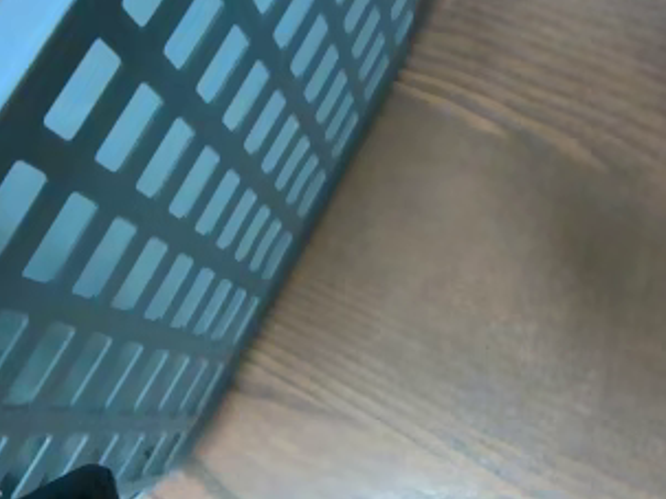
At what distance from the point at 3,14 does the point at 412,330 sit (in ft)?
0.907

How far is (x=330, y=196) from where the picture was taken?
42.5cm

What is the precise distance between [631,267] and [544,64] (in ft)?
0.439

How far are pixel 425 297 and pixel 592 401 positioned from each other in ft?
0.347

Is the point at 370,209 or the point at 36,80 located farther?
the point at 370,209

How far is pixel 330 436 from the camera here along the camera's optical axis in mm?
389

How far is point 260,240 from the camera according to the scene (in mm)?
336

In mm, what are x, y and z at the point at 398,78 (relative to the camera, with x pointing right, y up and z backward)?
(42, 105, -438)

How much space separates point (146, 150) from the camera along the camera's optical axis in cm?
22.6

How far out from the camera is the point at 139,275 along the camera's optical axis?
25.4 centimetres

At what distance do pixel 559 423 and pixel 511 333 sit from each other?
0.054 m

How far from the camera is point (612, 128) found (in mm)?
392

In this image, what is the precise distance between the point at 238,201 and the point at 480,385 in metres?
0.167

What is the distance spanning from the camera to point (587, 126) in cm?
39.6

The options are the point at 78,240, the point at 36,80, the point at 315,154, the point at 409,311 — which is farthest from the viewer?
the point at 409,311

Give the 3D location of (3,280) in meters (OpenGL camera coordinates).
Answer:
(-0.082, -0.008, -0.197)

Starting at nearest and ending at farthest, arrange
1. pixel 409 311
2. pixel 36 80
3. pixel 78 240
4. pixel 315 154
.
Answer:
pixel 36 80 → pixel 78 240 → pixel 315 154 → pixel 409 311

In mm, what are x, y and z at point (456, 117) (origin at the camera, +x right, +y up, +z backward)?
(74, 78, -420)

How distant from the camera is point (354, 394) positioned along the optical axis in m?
0.391

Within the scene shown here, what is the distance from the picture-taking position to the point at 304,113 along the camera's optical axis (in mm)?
314

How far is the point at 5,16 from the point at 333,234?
0.276 metres

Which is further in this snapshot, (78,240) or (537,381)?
(537,381)

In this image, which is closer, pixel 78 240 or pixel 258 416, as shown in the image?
pixel 78 240
